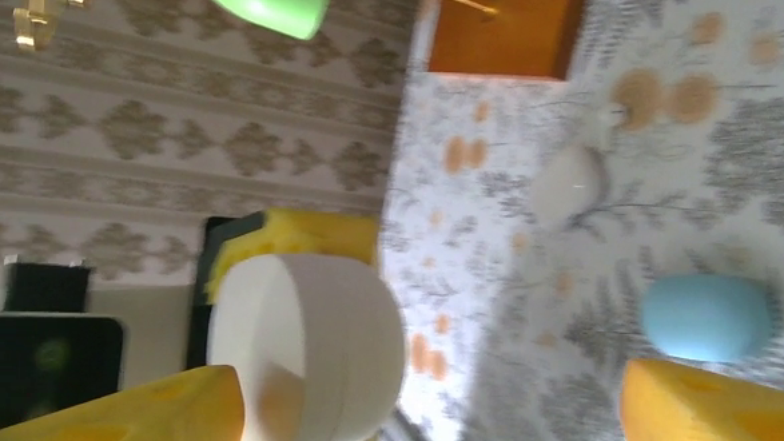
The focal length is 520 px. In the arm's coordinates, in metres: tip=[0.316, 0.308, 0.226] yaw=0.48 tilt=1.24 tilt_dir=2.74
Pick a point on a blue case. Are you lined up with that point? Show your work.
Blue case: pixel (707, 317)
Going straight down, the gripper lands: right of the image
Offset right in the image ≈ -0.067 m
Offset up in the image ≈ 0.030 m
Image right, in the arm's axes = (cos(yaw), sin(yaw)) = (cos(0.48), sin(0.48)) = (0.887, 0.462)
Image up, in the arm's axes = (-sin(yaw), cos(yaw)) = (-0.462, 0.887)
Move = offset right · image right + offset up · image up = -0.067 · (0.887, 0.462) + 0.030 · (-0.462, 0.887) = (-0.073, -0.004) m
Target = tip + move = (0.316, 0.308) + (-0.073, -0.004) = (0.243, 0.304) m
Distance to move = √((-0.073)² + (-0.004)²) = 0.073 m
Lined up (within 0.02 m)? 0.073 ≥ 0.02, so no
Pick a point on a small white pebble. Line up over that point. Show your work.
Small white pebble: pixel (569, 183)
Going straight down, the gripper lands: right of the image
Offset right in the image ≈ -0.148 m
Offset up in the image ≈ 0.128 m
Image right, in the arm's axes = (cos(yaw), sin(yaw)) = (cos(0.48), sin(0.48)) = (0.887, 0.462)
Image up, in the arm's axes = (-sin(yaw), cos(yaw)) = (-0.462, 0.887)
Move = offset right · image right + offset up · image up = -0.148 · (0.887, 0.462) + 0.128 · (-0.462, 0.887) = (-0.190, 0.045) m
Target = tip + move = (0.316, 0.308) + (-0.190, 0.045) = (0.126, 0.353) m
Distance to move = √((-0.190)² + 0.045²) = 0.195 m
Lined up before moving (within 0.02 m)? 0.195 ≥ 0.02, so no
